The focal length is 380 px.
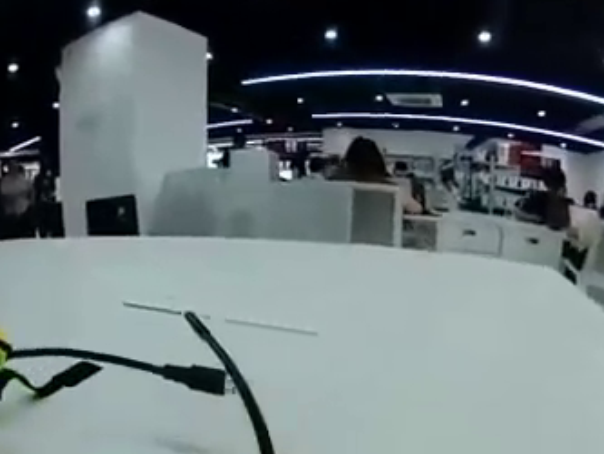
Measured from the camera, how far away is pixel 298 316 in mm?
462

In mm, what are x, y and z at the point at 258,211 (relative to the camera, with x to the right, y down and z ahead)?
(-144, -53, 1274)

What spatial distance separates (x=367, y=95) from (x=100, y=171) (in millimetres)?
4603

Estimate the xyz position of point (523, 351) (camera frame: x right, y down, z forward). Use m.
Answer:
(0.253, 0.125, 0.361)

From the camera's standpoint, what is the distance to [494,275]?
0.728 meters

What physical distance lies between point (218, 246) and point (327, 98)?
5.673 m

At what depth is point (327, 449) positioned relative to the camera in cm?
21.3

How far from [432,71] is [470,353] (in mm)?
5171

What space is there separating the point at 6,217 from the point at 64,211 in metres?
2.386

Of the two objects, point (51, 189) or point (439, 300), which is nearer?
point (439, 300)

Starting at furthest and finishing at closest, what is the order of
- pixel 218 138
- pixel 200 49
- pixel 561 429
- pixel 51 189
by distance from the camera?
pixel 218 138
pixel 51 189
pixel 200 49
pixel 561 429

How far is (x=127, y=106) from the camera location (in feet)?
8.935

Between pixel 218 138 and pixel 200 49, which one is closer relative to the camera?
pixel 200 49

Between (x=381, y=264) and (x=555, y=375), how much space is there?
509mm

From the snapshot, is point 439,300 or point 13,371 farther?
point 439,300

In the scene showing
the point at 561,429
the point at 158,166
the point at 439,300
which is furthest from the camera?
the point at 158,166

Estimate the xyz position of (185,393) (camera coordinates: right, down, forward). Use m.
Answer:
(-0.095, 0.133, 0.277)

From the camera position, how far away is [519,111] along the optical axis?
220.89 inches

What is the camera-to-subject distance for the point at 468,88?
566.6cm

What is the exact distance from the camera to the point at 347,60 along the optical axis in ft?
16.171

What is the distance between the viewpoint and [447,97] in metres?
5.898

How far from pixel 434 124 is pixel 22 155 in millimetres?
6553

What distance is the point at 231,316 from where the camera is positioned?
0.457m
